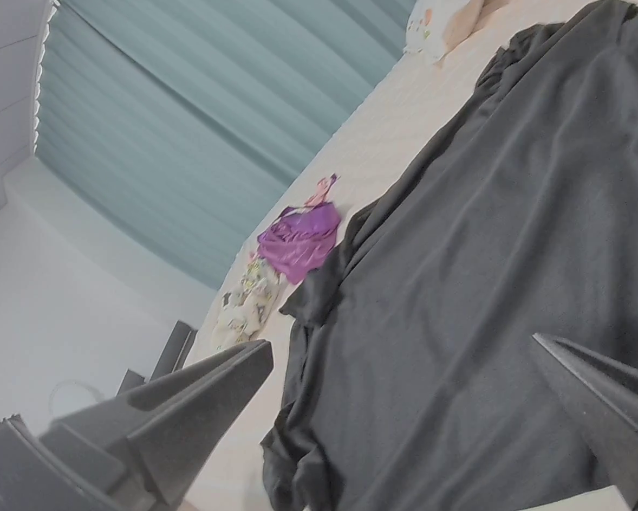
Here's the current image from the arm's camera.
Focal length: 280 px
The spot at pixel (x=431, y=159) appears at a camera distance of 0.31 metres.
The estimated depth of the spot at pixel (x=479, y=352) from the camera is 0.15 metres.
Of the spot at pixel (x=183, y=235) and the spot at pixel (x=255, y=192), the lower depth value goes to the spot at pixel (x=255, y=192).
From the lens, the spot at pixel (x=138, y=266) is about 2.75 metres away.
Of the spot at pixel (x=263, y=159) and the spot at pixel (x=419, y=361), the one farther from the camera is the spot at pixel (x=263, y=159).
